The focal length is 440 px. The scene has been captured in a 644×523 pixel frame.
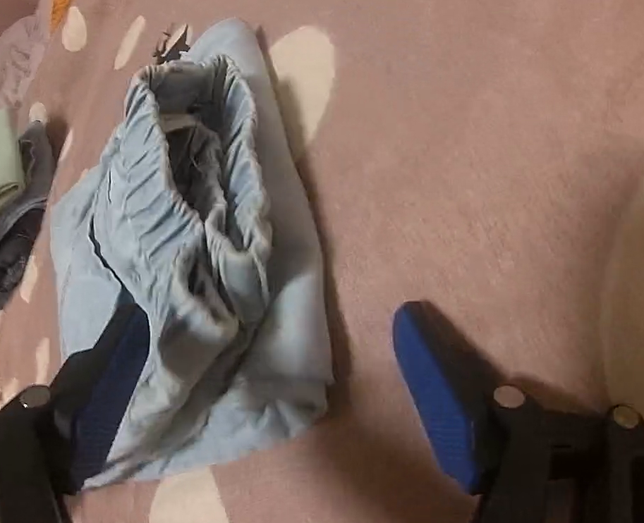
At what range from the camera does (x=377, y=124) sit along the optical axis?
0.137 meters

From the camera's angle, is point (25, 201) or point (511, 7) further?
point (25, 201)

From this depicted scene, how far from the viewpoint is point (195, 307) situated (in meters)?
0.120

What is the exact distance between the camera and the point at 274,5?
0.207m

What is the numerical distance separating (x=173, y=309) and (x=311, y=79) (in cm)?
10.7

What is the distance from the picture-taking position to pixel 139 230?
0.447 ft

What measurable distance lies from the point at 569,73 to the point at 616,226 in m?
0.041

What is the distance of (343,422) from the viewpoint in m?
0.125

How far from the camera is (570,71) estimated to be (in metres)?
0.091

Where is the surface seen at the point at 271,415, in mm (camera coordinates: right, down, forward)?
(-15, 49, 130)

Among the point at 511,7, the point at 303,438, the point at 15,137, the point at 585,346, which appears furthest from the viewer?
the point at 15,137

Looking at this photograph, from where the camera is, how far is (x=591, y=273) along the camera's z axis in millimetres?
85

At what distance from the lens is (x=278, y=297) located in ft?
0.440

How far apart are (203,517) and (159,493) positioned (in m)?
0.040

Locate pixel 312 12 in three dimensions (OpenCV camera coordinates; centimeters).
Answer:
(-0.2, -11.6, 18.0)

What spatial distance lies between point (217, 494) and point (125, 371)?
9.3 cm

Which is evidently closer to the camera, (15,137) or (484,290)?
(484,290)

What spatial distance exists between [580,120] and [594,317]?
0.152 feet

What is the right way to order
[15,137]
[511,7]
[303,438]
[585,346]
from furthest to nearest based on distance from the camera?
[15,137] > [303,438] > [511,7] > [585,346]

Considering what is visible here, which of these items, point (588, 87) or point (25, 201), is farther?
point (25, 201)

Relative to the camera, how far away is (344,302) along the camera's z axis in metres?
0.133

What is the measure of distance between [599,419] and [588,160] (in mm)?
58

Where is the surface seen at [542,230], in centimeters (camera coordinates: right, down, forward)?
(5.2, -0.6, 9.4)
